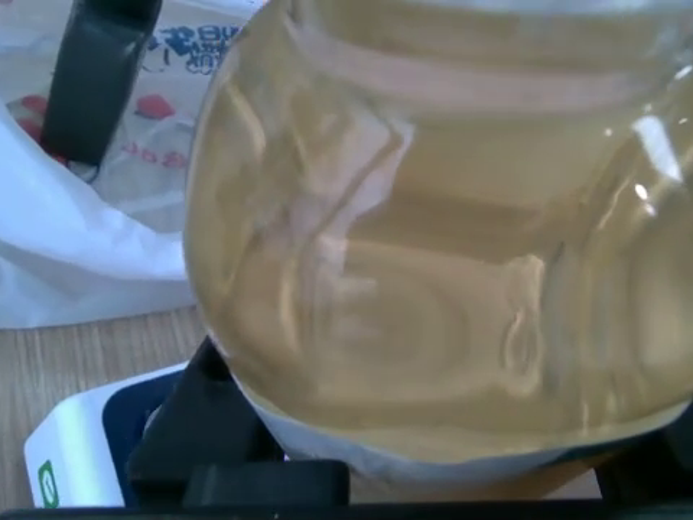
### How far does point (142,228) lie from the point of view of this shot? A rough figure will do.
22 cm, roughly.

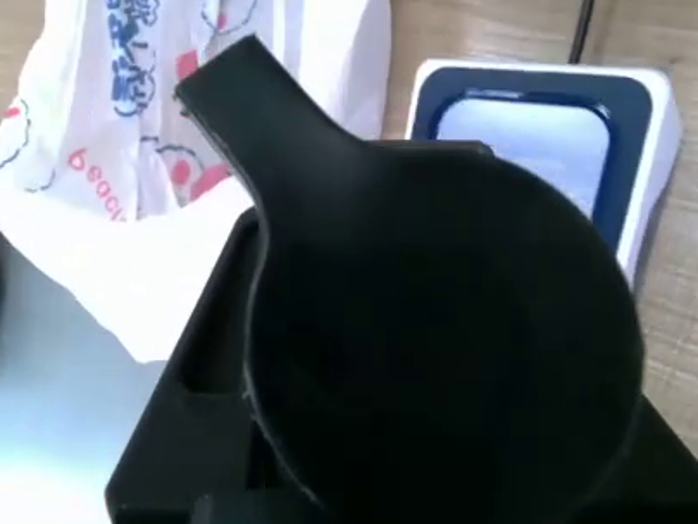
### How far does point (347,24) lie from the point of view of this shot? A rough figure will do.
26 cm, roughly.

